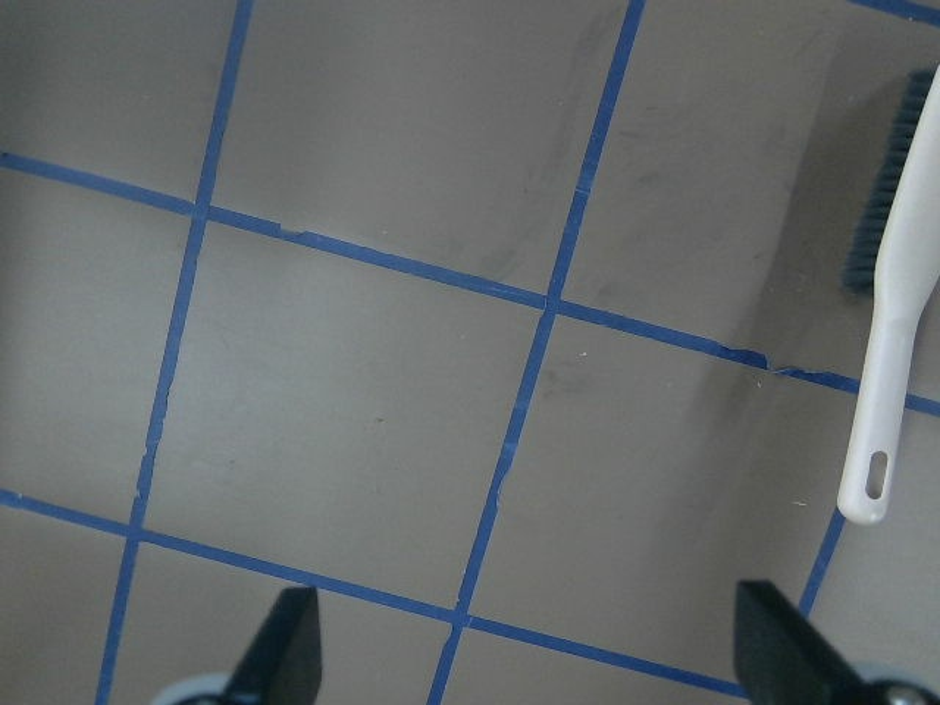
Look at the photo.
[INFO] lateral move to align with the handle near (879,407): 0.223 metres to the right.
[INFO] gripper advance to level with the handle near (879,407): 0.234 metres.
